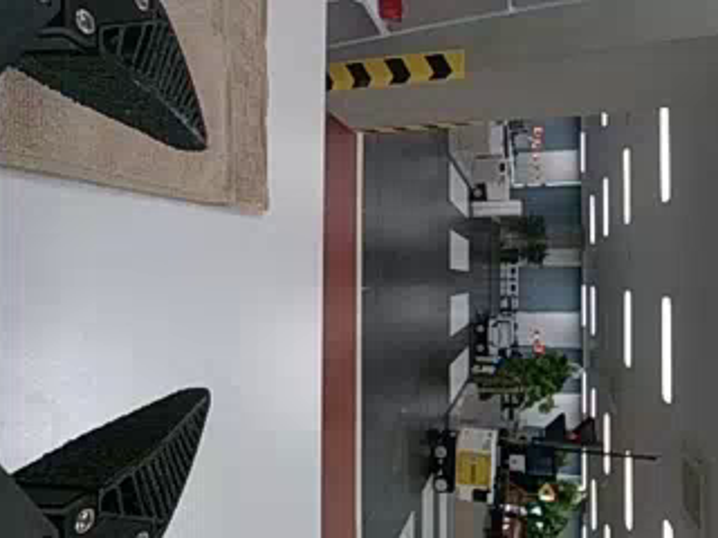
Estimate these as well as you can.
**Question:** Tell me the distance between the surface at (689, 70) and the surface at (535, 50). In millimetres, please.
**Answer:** 728 millimetres

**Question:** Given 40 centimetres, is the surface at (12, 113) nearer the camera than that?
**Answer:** Yes

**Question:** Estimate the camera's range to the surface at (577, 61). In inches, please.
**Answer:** 79 inches

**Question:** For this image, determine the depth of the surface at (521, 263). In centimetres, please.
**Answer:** 1238 centimetres

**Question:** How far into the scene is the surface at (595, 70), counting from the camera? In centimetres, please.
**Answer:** 207 centimetres

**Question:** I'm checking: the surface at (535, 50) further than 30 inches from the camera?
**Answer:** Yes

